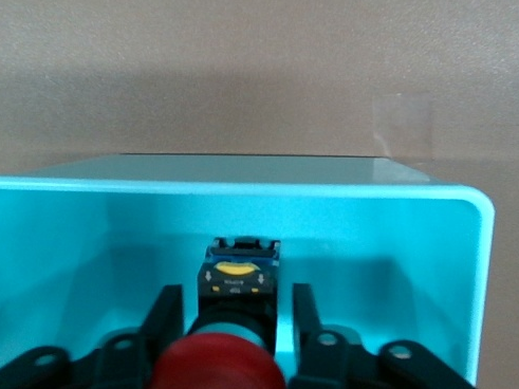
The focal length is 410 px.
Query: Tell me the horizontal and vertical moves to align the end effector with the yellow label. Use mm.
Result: The end effector points straight at the yellow label after shifting 1mm left and 21mm up.
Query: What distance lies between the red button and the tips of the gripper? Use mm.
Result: The gap from the gripper tips to the red button is around 57mm.
